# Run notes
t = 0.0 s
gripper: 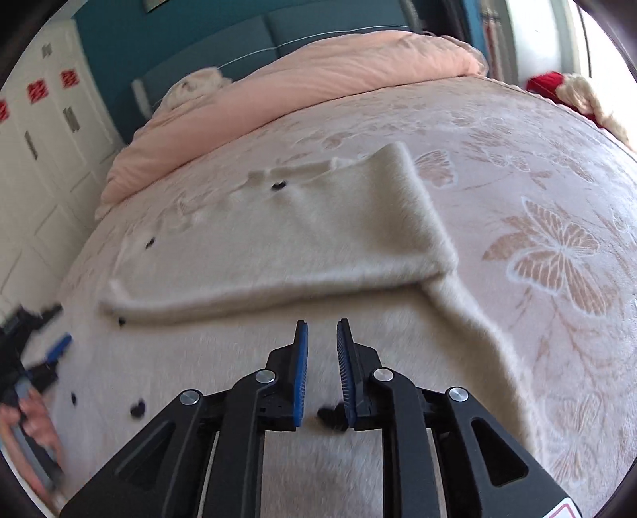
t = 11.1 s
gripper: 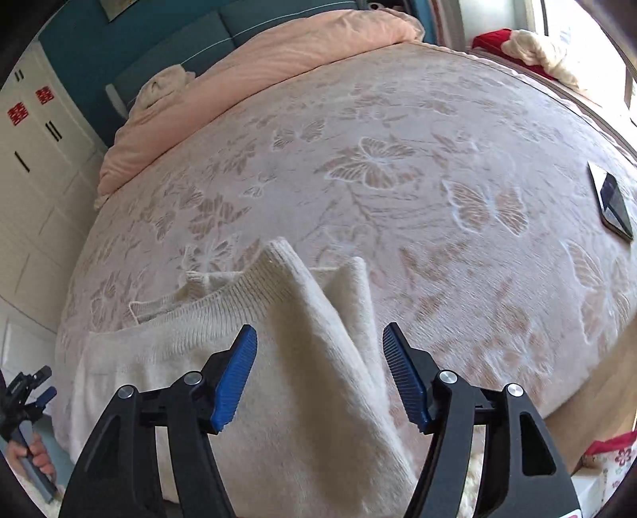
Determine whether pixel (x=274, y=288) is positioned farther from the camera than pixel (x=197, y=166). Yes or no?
no

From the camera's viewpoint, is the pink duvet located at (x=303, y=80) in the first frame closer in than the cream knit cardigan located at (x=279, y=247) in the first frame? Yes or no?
no

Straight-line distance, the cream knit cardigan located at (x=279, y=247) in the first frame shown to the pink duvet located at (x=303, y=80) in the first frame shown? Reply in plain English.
Just about 70.1 centimeters.

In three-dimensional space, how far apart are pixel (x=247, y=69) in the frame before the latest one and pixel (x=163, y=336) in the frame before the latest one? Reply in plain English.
Close to 155.2 centimeters.

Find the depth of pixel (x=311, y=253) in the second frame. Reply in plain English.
I'd say 26.9 centimeters.

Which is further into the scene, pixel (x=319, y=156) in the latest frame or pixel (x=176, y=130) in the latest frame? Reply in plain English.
Pixel (x=176, y=130) in the latest frame is the farther one.

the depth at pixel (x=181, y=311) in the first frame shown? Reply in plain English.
About 18.6 centimeters.

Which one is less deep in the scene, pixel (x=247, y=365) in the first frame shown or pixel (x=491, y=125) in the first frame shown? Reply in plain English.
Pixel (x=247, y=365) in the first frame shown is the nearer one.

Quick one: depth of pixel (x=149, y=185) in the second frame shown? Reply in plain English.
Looks like 61.5 centimeters.

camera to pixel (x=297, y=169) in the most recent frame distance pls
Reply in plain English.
Somewhere near 36.9 centimeters.

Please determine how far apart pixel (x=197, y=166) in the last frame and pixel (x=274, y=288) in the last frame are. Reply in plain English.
That's roughly 49.8 centimeters.

